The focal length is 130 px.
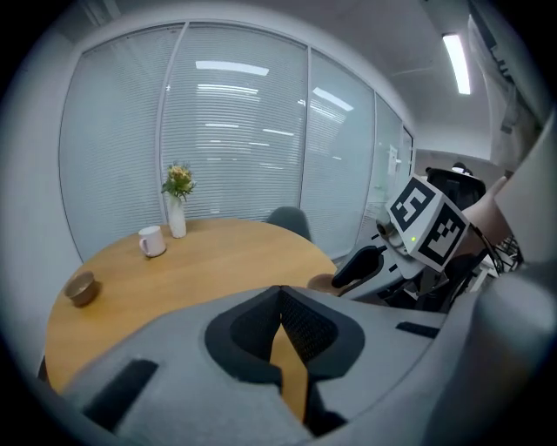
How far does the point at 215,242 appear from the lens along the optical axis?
508 millimetres

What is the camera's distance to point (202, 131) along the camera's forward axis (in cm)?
67.4

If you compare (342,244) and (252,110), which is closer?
(252,110)

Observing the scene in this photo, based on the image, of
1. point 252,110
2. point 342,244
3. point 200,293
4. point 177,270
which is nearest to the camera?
point 200,293

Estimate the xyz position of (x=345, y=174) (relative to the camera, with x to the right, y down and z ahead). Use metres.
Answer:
(0.714, -0.519, 1.257)

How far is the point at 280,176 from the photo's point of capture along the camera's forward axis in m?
0.995

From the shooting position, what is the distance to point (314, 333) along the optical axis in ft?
0.208

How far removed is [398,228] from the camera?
0.395 feet

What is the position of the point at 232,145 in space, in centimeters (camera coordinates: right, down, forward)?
(-30.6, -52.9, 78.1)

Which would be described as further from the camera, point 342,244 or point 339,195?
point 342,244

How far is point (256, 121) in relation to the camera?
779 millimetres

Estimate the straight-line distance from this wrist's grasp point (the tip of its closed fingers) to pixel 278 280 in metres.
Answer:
0.250

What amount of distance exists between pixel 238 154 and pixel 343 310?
0.971 m

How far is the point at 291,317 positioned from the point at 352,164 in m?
1.576

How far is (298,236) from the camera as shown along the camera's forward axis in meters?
0.624

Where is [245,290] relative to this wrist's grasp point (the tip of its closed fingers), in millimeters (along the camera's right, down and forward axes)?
(-88, 111, 188)

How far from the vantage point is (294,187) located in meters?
1.077

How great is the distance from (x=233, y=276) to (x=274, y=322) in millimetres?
286

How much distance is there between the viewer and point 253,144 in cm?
83.3

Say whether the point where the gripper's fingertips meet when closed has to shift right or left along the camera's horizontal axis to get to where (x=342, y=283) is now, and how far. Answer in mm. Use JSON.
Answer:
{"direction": "right", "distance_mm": 102}

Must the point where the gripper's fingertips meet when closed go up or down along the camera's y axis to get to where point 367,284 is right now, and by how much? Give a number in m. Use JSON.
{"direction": "down", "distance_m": 0.024}

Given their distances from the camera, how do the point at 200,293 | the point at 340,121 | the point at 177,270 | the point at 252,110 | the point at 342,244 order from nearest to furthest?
the point at 200,293 → the point at 177,270 → the point at 252,110 → the point at 340,121 → the point at 342,244

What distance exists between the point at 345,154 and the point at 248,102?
40.20 inches

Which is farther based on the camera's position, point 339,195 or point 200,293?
point 339,195

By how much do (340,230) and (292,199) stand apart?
80.8 centimetres

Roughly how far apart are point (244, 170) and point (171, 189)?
54.0 cm

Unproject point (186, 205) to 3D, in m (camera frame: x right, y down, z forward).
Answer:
(-0.630, -0.127, 0.793)
